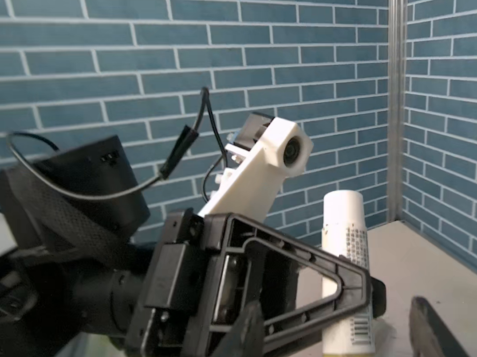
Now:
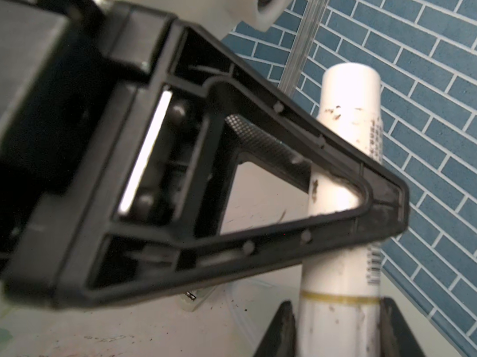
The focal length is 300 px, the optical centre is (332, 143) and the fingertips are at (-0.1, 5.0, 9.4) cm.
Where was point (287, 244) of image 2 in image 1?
[295, 324]
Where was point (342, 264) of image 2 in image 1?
[334, 333]
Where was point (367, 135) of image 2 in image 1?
[344, 240]
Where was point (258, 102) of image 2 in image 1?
[269, 245]
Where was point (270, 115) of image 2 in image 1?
[277, 250]
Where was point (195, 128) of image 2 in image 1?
[246, 267]
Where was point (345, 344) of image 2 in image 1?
out of view
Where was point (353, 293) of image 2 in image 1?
[342, 351]
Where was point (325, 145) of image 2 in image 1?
[313, 257]
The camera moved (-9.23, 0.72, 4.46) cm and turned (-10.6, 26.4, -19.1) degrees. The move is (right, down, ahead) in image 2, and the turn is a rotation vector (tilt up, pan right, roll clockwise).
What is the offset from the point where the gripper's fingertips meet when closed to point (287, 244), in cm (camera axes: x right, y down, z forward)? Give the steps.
In image 1: (295, 324)
Lens distortion: small
With the camera's turn undone = (295, 324) rotated by (10.6, -26.4, 19.1) degrees = (87, 238)
Parallax in x = 87 - 287 = -200 px
Pixels from centre = 87 - 332 = -245 px
Depth = (focal length * move right - pixels from centre * move ahead) / parallax = (300 * (-9.23) - (-245) * 4.46) / (-200) = (-2769 - (-1092.7)) / (-200) = -1676.3 / (-200) = 8.4 cm
Right of the camera = (x - centre x) * depth / focal length = (287 - 332) * 8.4 / 300 = -1.3 cm
Down from the camera = (y - centre y) * depth / focal length = (244 - 143) * 8.4 / 300 = 2.8 cm
From the fingertips = (right, down, depth) - fingertips = (-1.3, 2.8, 8.4) - (-0.1, 5.0, 9.4) = (-1.2, -2.2, -1.0) cm
If I closed now, would that point be between the fingertips? no
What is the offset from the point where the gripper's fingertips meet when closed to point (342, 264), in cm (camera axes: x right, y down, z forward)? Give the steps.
In image 1: (334, 333)
Lens distortion: small
With the camera's turn undone = (334, 333) rotated by (10.6, -26.4, 19.1) degrees = (134, 251)
Parallax in x = 134 - 342 = -208 px
Pixels from centre = 134 - 332 = -198 px
Depth = (focal length * move right - pixels from centre * move ahead) / parallax = (300 * (-9.23) - (-198) * 4.46) / (-208) = (-2769 - (-883.08)) / (-208) = -1885.92 / (-208) = 9.1 cm
Right of the camera: about 0.3 cm
Down from the camera: about 3.4 cm
From the fingertips = (right, down, depth) - fingertips = (0.3, 3.4, 9.1) - (-0.1, 5.0, 9.4) = (0.4, -1.6, -0.3) cm
If I closed now, would that point be between the fingertips? maybe
